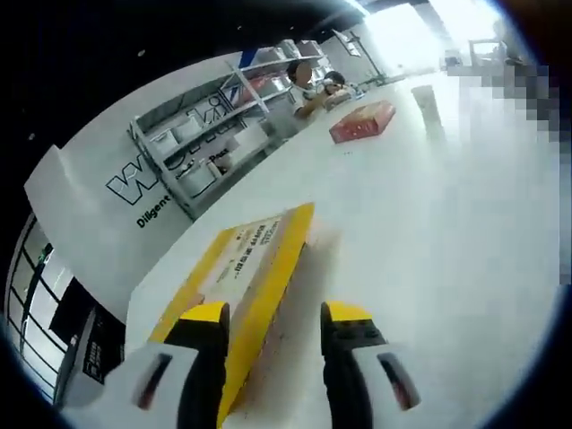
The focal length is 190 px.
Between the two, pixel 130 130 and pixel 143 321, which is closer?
pixel 143 321

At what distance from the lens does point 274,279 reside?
160mm

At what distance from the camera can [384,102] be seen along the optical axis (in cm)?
50.2

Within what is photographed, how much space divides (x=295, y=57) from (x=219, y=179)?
108.21 inches

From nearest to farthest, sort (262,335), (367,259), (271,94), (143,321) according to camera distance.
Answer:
(262,335), (367,259), (143,321), (271,94)

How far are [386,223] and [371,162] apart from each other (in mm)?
179

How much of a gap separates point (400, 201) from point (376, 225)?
0.054m

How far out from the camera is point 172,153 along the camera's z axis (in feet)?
5.065

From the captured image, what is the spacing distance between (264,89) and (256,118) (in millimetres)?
520

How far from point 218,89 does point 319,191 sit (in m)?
2.734

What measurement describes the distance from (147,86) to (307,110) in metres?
2.232

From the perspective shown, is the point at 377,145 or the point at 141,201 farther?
the point at 141,201

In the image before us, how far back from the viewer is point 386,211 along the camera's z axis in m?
0.232

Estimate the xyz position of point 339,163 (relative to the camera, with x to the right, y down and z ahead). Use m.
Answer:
(0.127, -0.121, 0.429)

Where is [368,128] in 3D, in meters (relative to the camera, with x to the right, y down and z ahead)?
(0.218, -0.224, 0.426)

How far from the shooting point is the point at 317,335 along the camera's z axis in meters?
0.155

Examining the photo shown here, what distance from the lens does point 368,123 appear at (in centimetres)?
41.8

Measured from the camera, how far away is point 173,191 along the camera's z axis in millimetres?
1830

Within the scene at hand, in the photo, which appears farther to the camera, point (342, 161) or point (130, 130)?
point (130, 130)

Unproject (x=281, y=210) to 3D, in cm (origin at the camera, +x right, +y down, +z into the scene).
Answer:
(-1.1, -0.9, 40.5)

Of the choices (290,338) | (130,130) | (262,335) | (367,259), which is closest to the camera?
(262,335)

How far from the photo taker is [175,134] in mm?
1614

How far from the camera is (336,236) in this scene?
0.832ft
